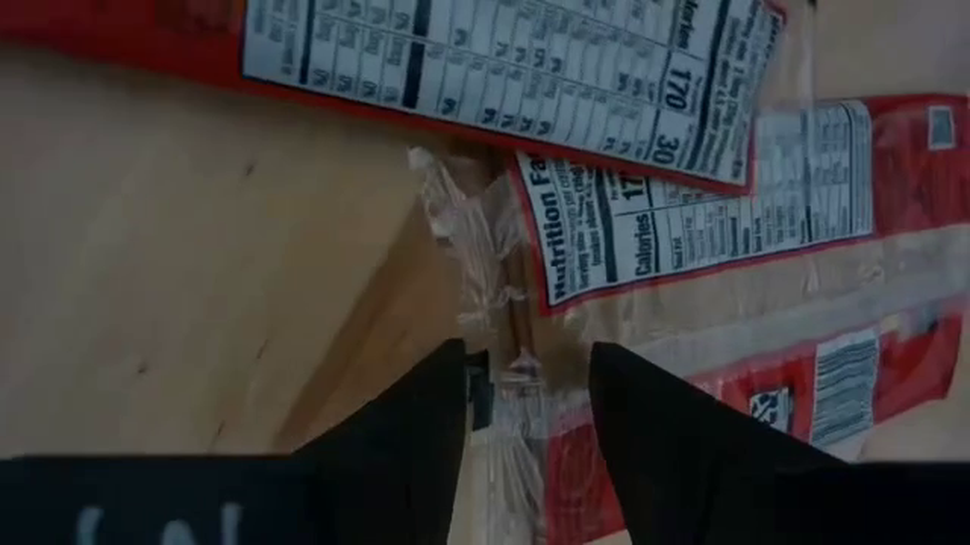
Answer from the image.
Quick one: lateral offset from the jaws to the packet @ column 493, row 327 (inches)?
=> 0.4 inches left.
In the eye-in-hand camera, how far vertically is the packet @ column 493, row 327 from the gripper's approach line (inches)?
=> 0.4 inches up.
